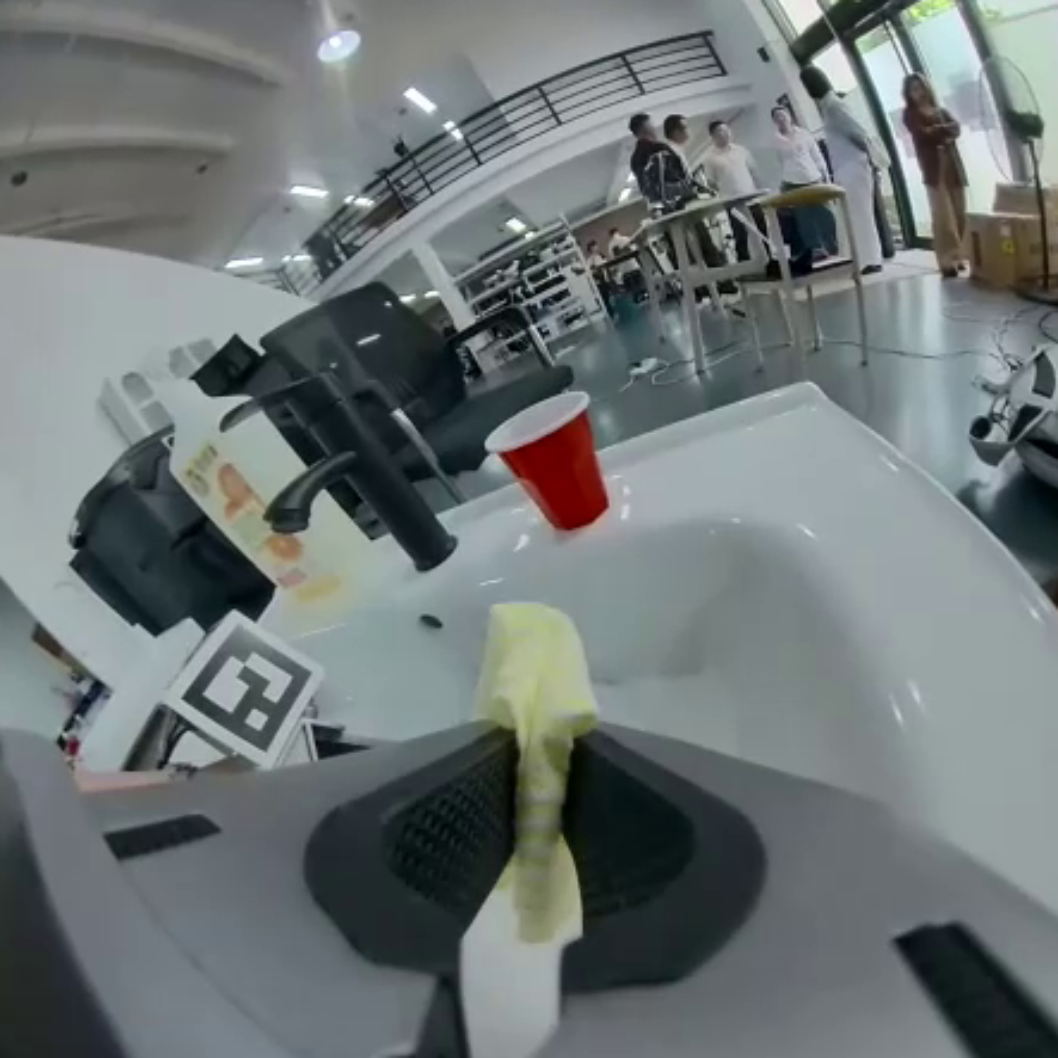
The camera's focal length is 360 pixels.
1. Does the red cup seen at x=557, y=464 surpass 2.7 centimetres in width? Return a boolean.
True
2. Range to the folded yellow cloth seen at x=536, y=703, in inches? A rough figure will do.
Roughly 4 inches.
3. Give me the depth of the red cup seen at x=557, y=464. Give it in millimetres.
Around 217 millimetres.
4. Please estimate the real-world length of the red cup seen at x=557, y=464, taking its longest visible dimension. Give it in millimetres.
93 millimetres.
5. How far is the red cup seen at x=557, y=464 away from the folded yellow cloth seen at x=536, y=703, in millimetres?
It comes to 153 millimetres.
